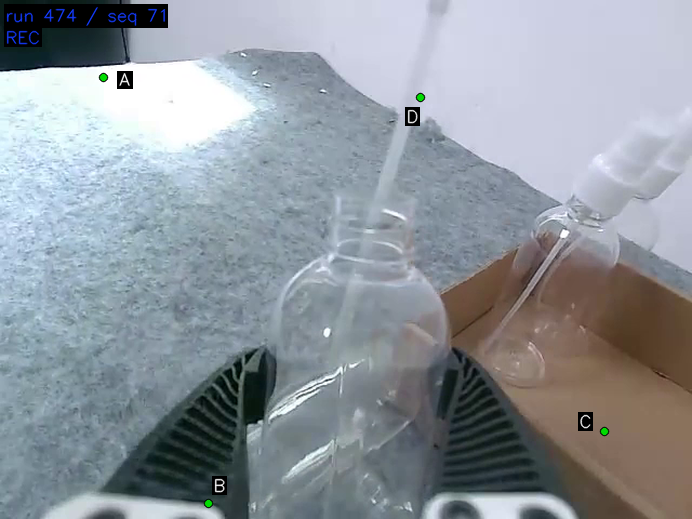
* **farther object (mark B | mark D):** Mark D
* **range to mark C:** 0.251 meters
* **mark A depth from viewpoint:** 0.506 meters
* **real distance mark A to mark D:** 0.337 meters
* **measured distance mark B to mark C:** 0.236 meters
